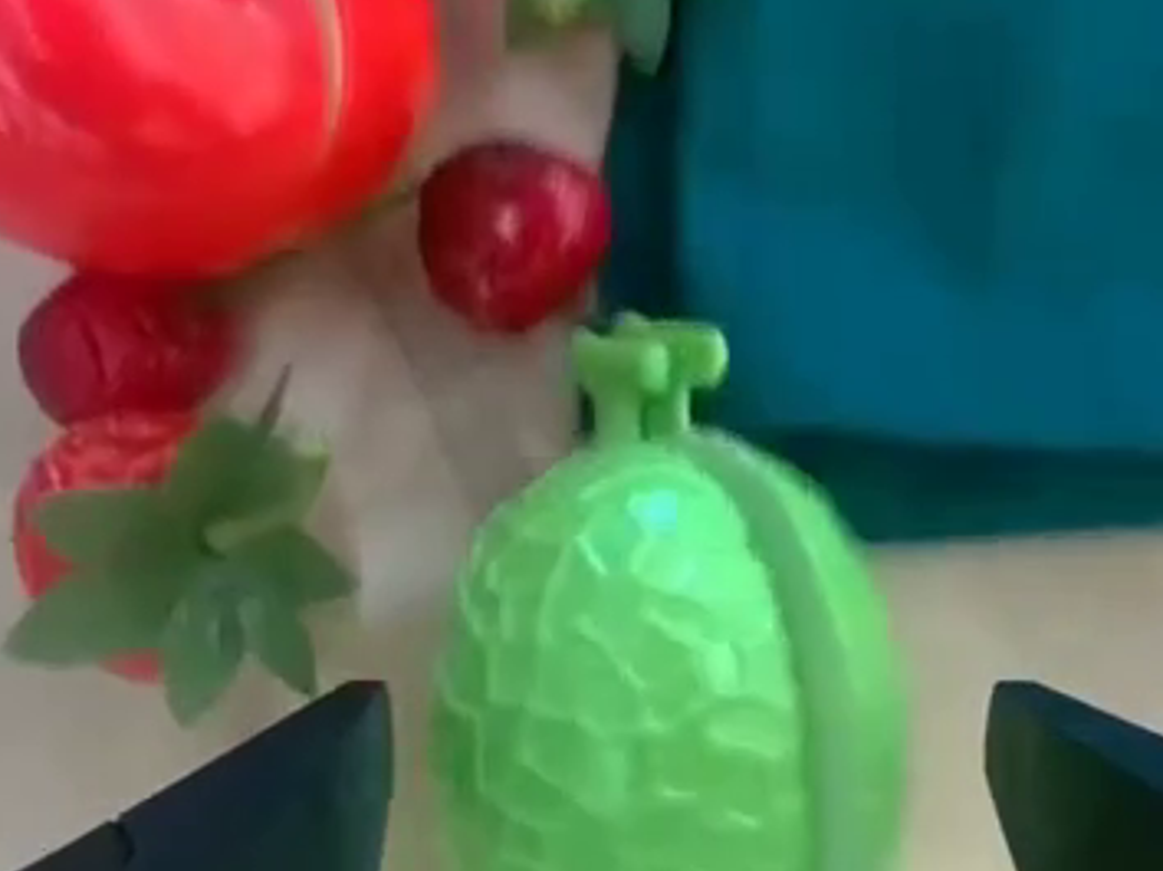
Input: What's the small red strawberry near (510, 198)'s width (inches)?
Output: 0.9 inches
